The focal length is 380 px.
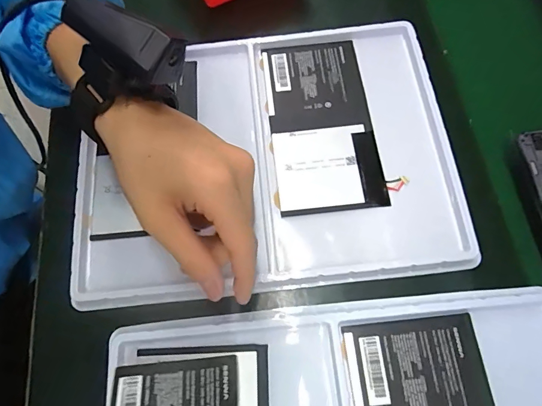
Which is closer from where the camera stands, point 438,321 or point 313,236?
point 438,321

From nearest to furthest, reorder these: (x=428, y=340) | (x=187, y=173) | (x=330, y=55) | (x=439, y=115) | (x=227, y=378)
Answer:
(x=187, y=173)
(x=227, y=378)
(x=428, y=340)
(x=439, y=115)
(x=330, y=55)

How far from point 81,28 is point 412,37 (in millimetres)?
294

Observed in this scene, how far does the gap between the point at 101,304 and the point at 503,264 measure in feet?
1.06

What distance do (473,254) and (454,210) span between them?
0.04 meters

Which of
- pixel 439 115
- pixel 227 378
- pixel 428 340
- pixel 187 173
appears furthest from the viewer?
pixel 439 115

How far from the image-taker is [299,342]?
0.28m

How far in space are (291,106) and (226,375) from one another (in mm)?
233

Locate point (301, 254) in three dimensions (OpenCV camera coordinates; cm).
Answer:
(2.4, 4.1, 30.7)

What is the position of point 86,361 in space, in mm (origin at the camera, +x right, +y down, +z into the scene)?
(-162, 139, 337)

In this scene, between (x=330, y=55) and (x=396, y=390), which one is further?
(x=330, y=55)

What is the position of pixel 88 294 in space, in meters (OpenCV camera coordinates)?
(-0.142, 0.071, 0.299)

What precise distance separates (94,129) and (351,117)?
0.21 metres

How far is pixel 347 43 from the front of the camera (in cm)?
38.1

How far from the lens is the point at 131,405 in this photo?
24.0cm

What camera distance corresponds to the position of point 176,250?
236mm

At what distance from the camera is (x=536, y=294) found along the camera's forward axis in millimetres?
274

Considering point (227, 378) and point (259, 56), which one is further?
point (259, 56)

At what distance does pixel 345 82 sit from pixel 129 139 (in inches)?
8.52

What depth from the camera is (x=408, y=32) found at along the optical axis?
376 millimetres

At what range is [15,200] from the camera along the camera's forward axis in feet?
0.98

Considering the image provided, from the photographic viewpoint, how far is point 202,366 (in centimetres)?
25.3

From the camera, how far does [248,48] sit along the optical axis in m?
0.38
